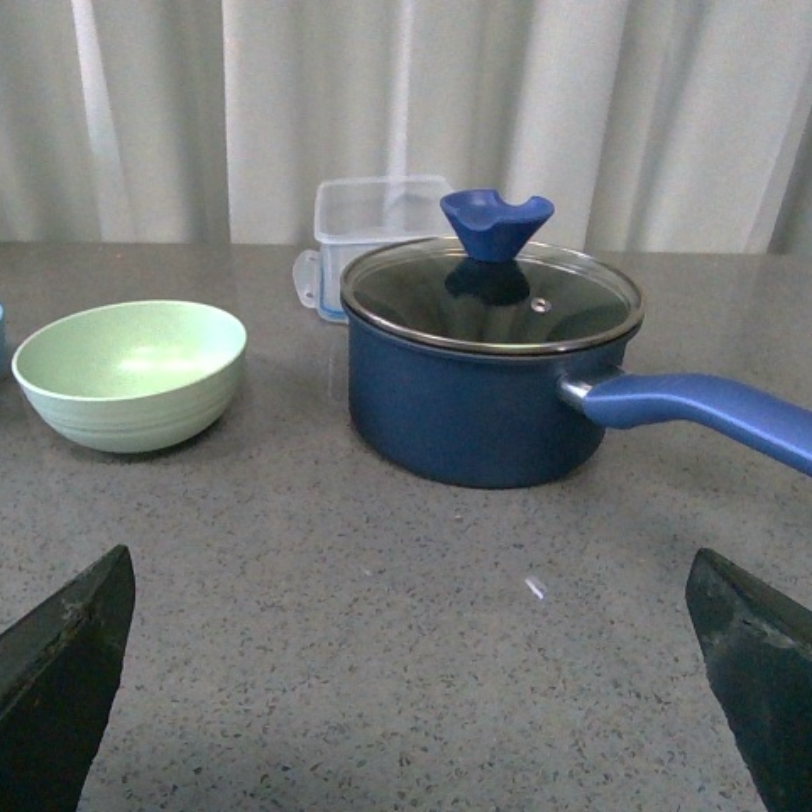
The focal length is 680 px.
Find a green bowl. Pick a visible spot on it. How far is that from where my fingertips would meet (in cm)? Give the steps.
Where the fingertips would meet: pixel (395, 565), depth ≈ 10.0 cm
Green bowl: pixel (132, 376), depth ≈ 45.4 cm
Ahead = object depth − fingertip depth = 45.4 − 10.0 = 35.4 cm
Right of the fingertips ≈ -14.9 cm
Down from the fingertips ≈ -4.8 cm
Straight-line distance = √(ahead² + right² + down²) = √(35.4² + (-14.9)² + (-4.8)²) = 38.7 cm
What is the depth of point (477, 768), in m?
0.234
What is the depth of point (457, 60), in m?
0.652
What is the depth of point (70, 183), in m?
0.755
